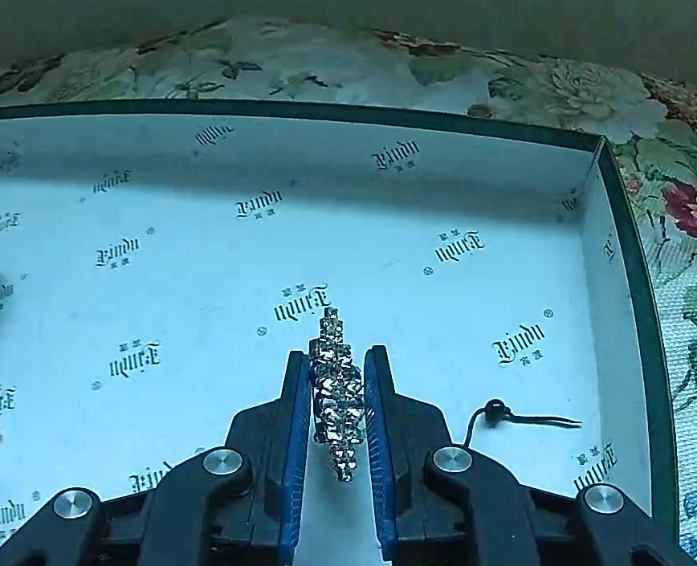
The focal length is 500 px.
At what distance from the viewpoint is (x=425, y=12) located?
1.111ft

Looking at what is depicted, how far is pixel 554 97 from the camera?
258 mm

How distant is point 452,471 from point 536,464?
71 millimetres

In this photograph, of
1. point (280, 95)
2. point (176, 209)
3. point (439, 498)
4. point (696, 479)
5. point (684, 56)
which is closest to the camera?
point (439, 498)

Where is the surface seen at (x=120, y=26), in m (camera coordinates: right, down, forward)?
(-0.199, -0.220, 0.354)

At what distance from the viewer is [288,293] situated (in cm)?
16.6

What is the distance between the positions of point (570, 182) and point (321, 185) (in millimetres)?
97

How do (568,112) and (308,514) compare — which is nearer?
(308,514)

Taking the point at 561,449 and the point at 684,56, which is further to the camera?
the point at 684,56

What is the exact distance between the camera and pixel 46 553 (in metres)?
0.052

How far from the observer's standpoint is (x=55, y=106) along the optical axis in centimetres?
18.7

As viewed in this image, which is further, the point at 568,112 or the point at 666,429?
the point at 568,112

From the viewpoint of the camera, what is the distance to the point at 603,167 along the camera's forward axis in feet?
0.510

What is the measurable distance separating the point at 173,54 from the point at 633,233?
268 millimetres

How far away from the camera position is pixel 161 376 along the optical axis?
5.87 inches

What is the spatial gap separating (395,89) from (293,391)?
0.190 m

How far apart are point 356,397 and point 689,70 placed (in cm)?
42.9

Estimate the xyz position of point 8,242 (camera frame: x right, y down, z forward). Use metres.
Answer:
(-0.152, -0.015, 0.182)

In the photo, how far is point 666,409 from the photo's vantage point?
4.06 inches

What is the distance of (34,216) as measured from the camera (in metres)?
0.190

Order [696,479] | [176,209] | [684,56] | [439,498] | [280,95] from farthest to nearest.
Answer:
[684,56], [280,95], [176,209], [696,479], [439,498]

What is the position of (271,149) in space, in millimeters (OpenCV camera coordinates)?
(-30, -52, 185)

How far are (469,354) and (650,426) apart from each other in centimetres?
6.2
